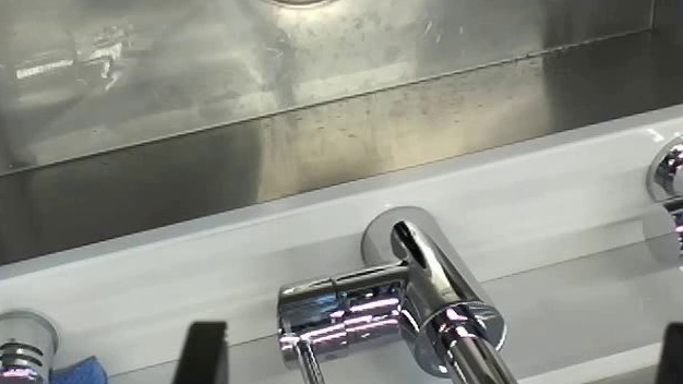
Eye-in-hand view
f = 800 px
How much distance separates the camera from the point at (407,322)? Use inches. 17.7 inches
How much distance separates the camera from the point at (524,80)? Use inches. 25.9 inches
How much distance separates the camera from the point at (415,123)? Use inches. 23.7 inches
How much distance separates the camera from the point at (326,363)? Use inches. 19.8 inches
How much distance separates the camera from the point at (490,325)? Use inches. 17.1 inches
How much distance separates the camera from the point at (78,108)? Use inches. 24.0 inches
